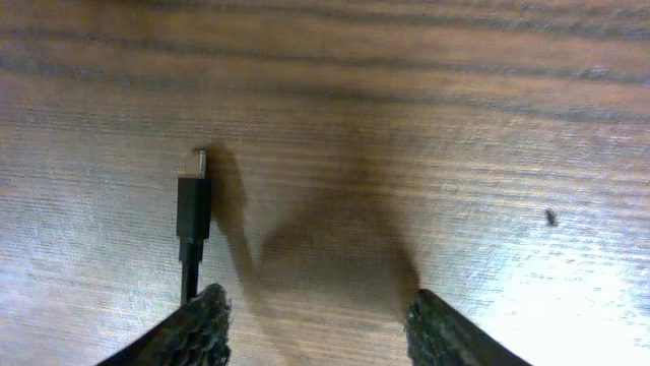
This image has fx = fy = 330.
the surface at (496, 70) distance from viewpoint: 0.086 metres
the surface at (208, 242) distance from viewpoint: 0.109 metres
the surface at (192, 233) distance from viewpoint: 0.096 metres
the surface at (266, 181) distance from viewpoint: 0.101 metres
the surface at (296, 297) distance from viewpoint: 0.110 metres
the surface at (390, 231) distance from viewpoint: 0.100 metres
